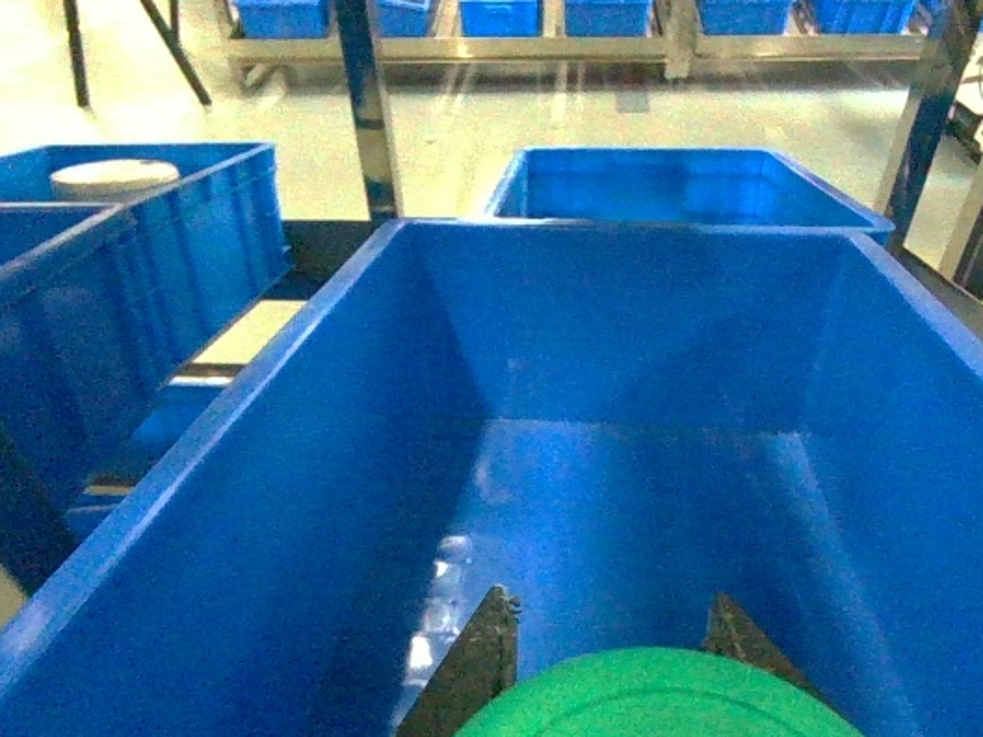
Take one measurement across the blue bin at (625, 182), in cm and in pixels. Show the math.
Actual size ≈ 35.9 cm
Opposite edges: (504, 174), (847, 197)
Size in the image = √((847 - 504)² + (197 - 174)²) = 344 px
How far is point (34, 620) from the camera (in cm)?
21.0
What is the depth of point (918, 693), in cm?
37.8
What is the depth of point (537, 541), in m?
0.514
